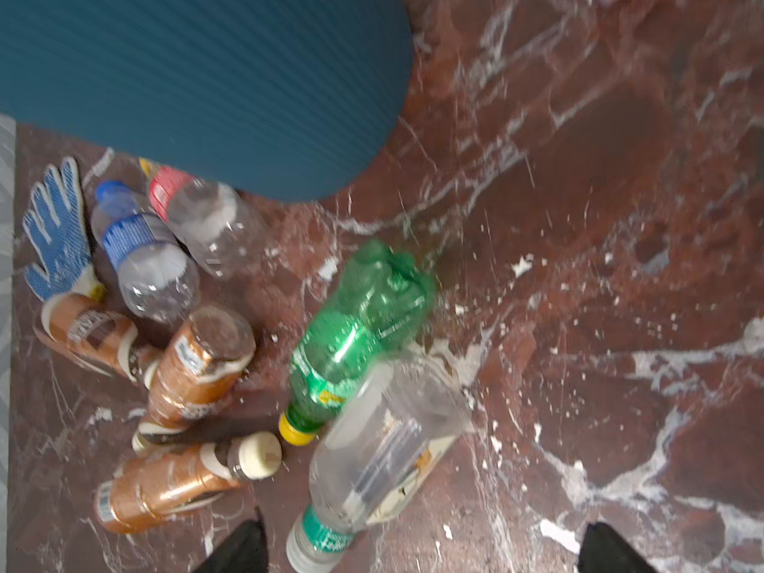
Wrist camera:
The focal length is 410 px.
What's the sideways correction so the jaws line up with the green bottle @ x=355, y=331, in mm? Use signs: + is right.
-35
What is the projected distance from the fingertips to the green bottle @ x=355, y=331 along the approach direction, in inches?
6.1
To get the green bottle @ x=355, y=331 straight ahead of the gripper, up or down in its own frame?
down
